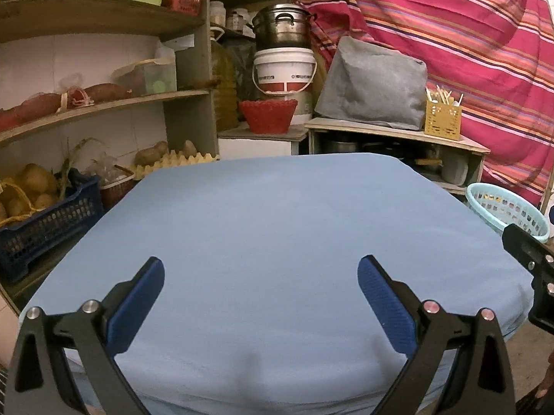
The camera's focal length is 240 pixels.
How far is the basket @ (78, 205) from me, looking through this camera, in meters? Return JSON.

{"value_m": 0.435}

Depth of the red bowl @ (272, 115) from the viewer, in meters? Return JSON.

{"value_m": 0.841}

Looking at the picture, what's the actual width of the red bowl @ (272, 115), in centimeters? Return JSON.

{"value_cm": 18.3}

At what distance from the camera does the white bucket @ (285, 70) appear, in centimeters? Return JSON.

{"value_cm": 96.5}

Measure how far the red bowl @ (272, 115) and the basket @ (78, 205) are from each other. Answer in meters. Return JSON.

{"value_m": 0.695}

